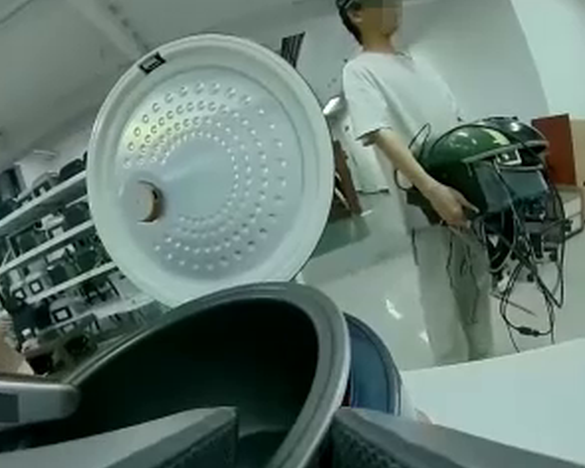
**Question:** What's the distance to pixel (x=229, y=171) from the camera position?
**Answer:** 10.9 in

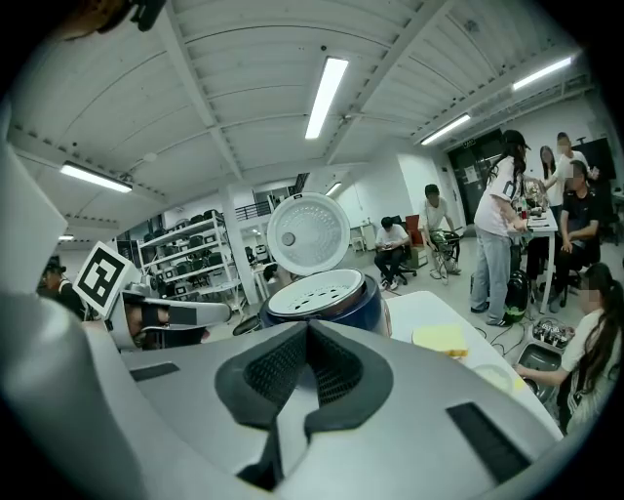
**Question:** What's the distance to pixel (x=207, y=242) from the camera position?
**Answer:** 98.1 in

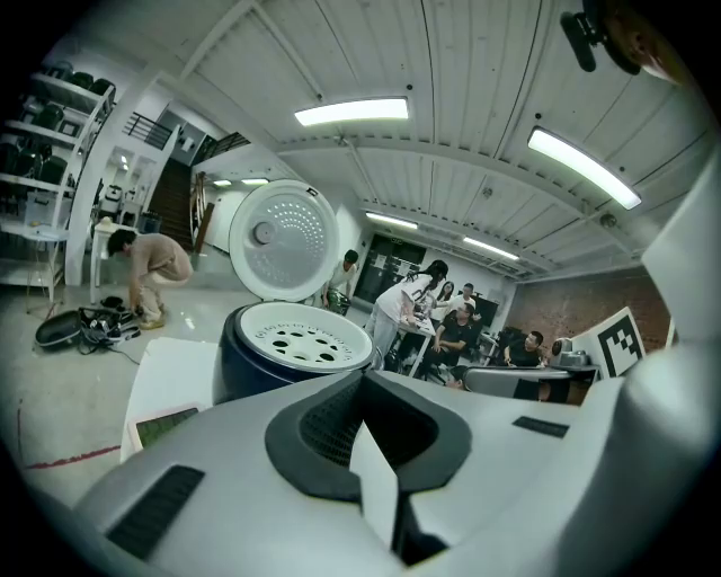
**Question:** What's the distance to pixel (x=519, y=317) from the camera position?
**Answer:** 137.8 in

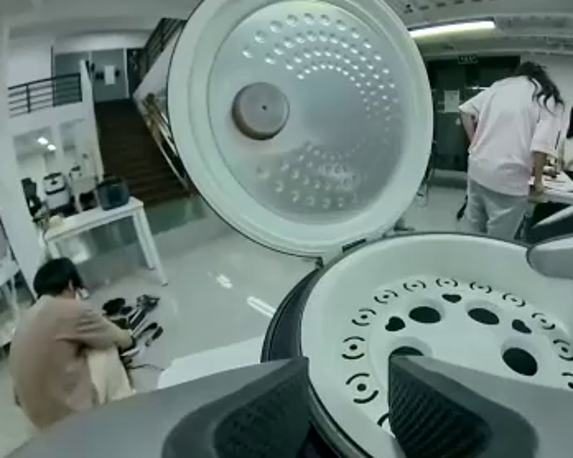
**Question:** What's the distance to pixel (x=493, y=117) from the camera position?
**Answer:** 35.1 in

